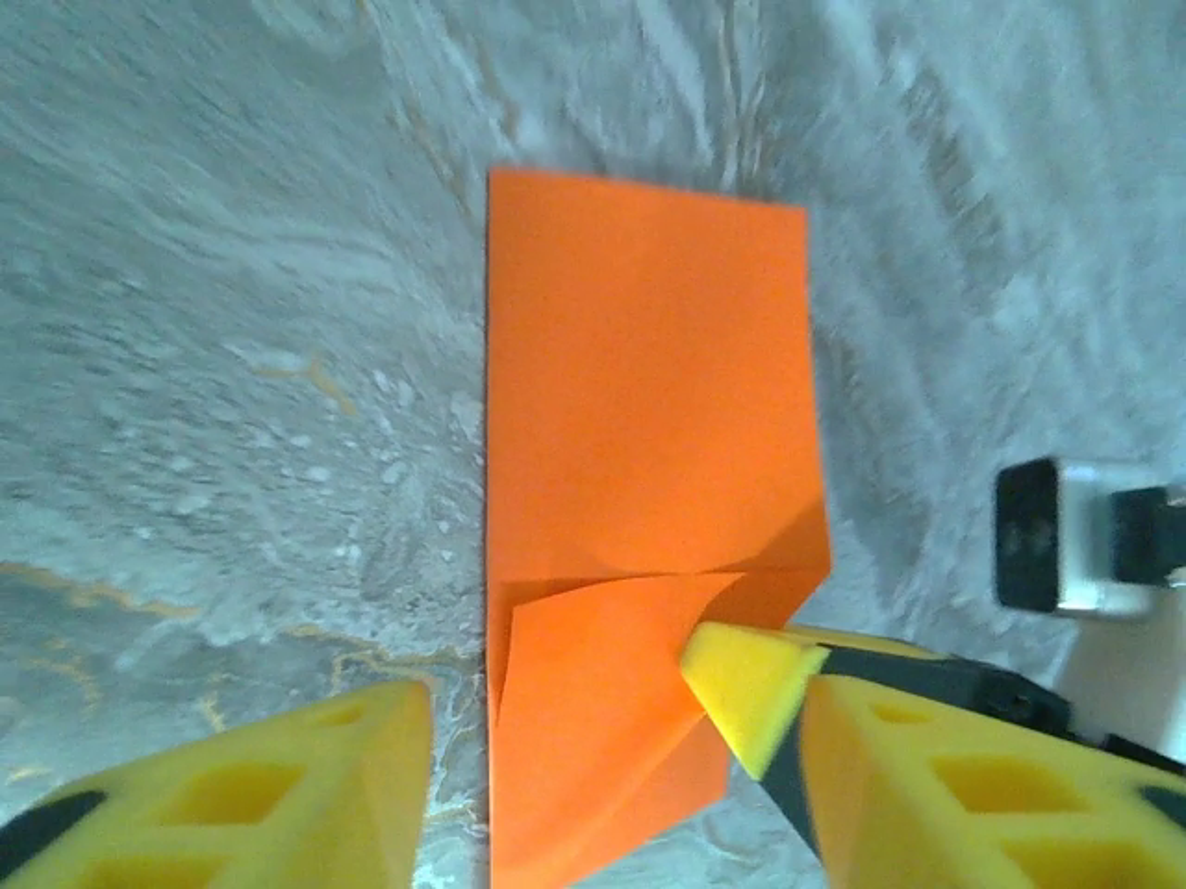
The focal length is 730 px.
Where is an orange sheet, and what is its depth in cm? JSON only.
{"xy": [656, 482], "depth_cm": 19.5}
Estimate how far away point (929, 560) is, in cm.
32.6
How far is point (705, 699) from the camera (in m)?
0.186
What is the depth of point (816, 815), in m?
0.087
